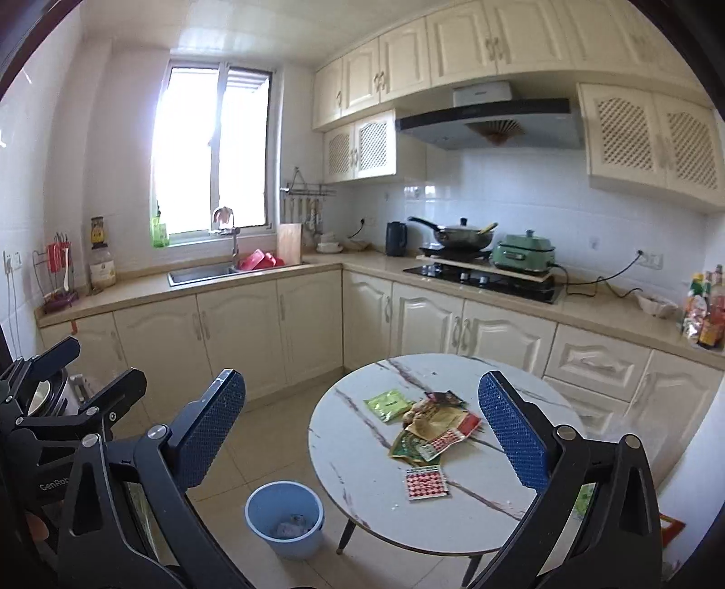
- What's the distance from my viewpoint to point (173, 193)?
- 1533 millimeters
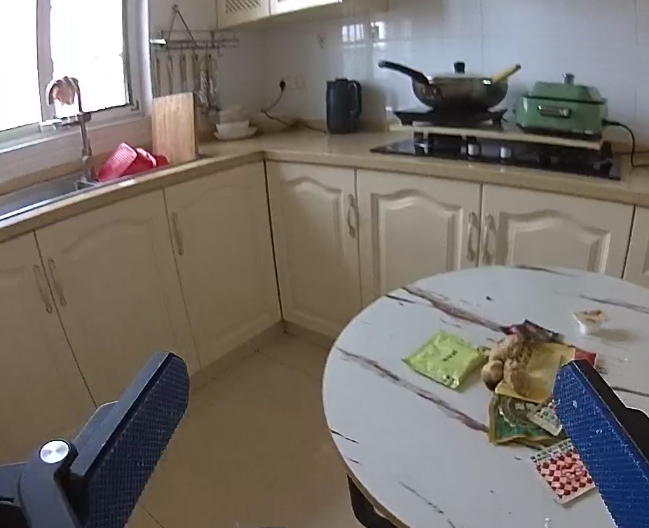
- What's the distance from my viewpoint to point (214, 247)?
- 1616 millimeters
